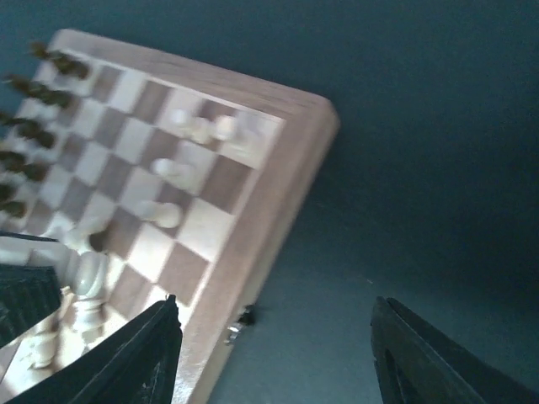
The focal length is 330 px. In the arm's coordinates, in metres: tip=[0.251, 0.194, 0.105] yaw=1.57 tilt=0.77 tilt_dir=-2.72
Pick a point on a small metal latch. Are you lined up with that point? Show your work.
Small metal latch: at (246, 319)
Going straight down, the gripper lands at: (339, 300)
Error right in the picture: about -0.055 m
Error up in the picture: about -0.012 m
Picture right, in the arm's axes = (cos(yaw), sin(yaw)) = (cos(1.57), sin(1.57)) = (0.001, 1.000)
Picture up, in the arm's axes = (-sin(yaw), cos(yaw)) = (-1.000, 0.001)
Move = error right * picture right + error up * picture up = -0.055 * (0.001, 1.000) + (-0.012) * (-1.000, 0.001) = (0.012, -0.055) m
New position = tip + move = (0.251, 0.194) + (0.012, -0.055) = (0.263, 0.139) m
Distance to move = sqrt(0.012^2 + (-0.055)^2) = 0.056 m
Lined up (within 0.02 m)? 0.056 >= 0.02, so no
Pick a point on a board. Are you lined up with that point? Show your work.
Board: at (212, 260)
Going straight down, the gripper lands at: (339, 300)
Error right in the picture: about -0.069 m
Error up in the picture: about 0.022 m
Picture right, in the arm's axes = (cos(yaw), sin(yaw)) = (cos(1.57), sin(1.57)) = (0.001, 1.000)
Picture up, in the arm's axes = (-sin(yaw), cos(yaw)) = (-1.000, 0.001)
Move = error right * picture right + error up * picture up = -0.069 * (0.001, 1.000) + 0.022 * (-1.000, 0.001) = (-0.022, -0.069) m
New position = tip + move = (0.251, 0.194) + (-0.022, -0.069) = (0.229, 0.125) m
Distance to move = sqrt((-0.022)^2 + (-0.069)^2) = 0.072 m
Lined up (within 0.02 m)? 0.072 >= 0.02, so no
